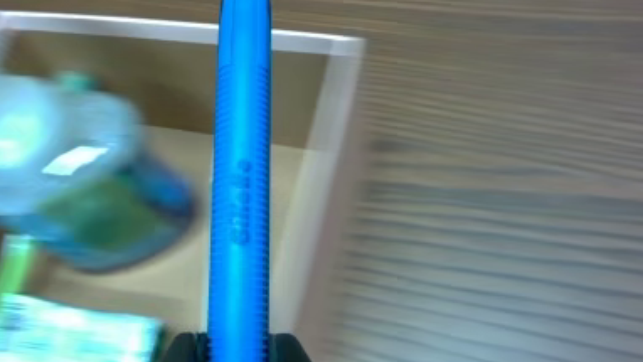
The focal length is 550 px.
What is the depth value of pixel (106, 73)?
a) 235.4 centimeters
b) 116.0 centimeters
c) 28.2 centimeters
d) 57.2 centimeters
c) 28.2 centimeters
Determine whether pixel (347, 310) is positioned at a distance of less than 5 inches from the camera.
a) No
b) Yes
a) No
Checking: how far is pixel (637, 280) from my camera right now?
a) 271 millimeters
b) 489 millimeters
a) 271 millimeters
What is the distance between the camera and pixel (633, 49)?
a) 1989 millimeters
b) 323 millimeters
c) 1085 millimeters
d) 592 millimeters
b) 323 millimeters
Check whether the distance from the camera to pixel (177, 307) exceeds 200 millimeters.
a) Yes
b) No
a) Yes
